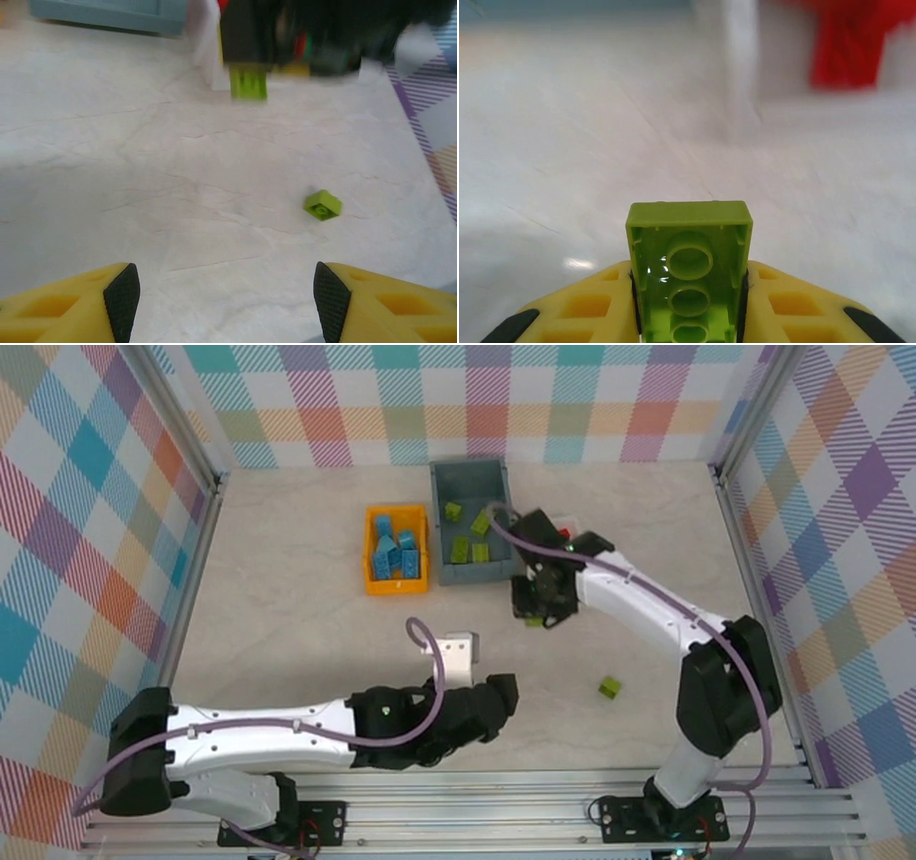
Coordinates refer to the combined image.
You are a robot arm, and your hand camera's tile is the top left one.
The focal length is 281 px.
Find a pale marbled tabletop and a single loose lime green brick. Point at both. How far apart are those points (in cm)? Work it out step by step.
Pale marbled tabletop: pixel (143, 178), depth ≈ 28.1 cm
Single loose lime green brick: pixel (323, 204), depth ≈ 32.7 cm
Offset in the image plane ≈ 19.9 cm
Depth offset = 32.7 − 28.1 = 4.6 cm
Distance = √(offset in the image plane² + depth offset²) = √(19.9² + 4.6²) = 20.4 cm
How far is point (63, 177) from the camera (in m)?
0.250
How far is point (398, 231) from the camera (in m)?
0.411
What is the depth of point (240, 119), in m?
0.364
